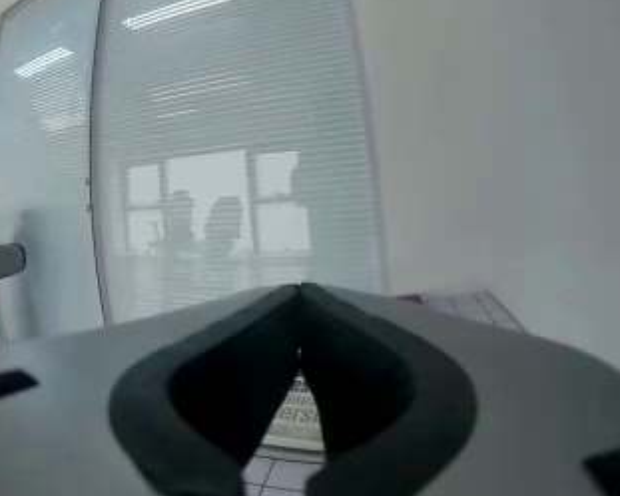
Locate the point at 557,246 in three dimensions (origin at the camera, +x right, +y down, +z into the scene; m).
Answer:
(0.711, 0.043, 0.763)

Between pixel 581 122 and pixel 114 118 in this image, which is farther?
pixel 114 118

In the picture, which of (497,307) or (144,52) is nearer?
(497,307)

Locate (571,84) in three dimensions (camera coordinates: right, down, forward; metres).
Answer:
(0.783, -0.408, 0.631)

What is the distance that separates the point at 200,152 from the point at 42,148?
0.862m

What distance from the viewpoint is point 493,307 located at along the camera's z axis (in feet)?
2.356

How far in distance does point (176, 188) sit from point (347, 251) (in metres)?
0.595

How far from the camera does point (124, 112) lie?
0.924 metres

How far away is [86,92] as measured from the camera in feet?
3.051

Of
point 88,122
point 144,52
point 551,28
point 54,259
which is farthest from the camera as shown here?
point 54,259

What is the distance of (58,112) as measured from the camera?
3.215ft

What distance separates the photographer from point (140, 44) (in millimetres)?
852

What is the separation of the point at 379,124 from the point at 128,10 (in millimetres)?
1100

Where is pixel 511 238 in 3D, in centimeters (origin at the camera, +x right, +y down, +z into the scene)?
(55.7, 0.3, 77.4)

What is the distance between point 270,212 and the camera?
0.911m

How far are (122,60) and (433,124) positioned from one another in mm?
1147

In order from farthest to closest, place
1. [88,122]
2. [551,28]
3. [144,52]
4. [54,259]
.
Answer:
[54,259] > [88,122] > [144,52] > [551,28]

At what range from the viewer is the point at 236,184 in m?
0.910

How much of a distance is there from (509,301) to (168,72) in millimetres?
1314

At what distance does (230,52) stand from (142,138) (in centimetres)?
44.4

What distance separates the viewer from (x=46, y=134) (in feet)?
3.336

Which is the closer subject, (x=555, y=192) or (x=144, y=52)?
(x=555, y=192)

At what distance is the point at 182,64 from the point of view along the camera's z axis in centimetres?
84.3
